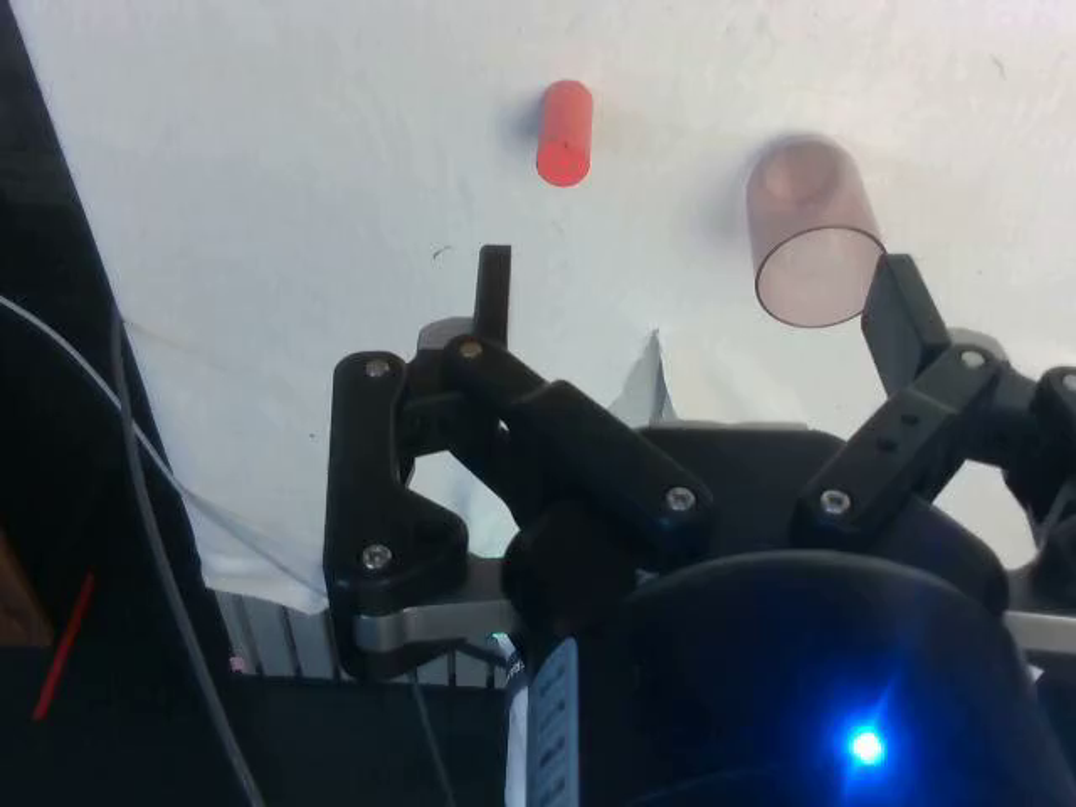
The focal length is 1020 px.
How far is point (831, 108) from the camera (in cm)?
57.1
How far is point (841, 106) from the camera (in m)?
0.570
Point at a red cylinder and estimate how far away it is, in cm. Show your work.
Pixel: (565, 135)
Edge pixels: (539, 133), (591, 135)
Span in pixels = √((591 - 539)² + (135 - 133)²) = 52 px
True span ≈ 2.7 cm
Depth = focal length · true span / span in pixels = 1020 · 2.7 / 52 = 53.0 cm
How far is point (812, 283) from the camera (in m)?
0.595
